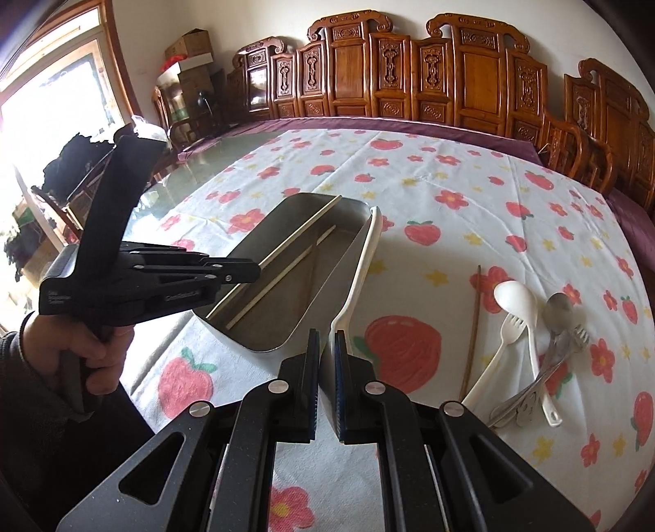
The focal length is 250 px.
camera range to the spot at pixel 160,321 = 28.5 cm
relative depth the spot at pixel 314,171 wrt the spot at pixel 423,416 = 41.5 cm
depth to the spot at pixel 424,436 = 6.5 cm
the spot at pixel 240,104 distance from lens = 151.5 cm
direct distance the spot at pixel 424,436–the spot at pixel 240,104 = 209.8 cm
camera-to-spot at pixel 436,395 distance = 18.3 cm
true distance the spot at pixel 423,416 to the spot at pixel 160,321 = 33.5 cm
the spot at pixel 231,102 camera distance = 153.7 cm
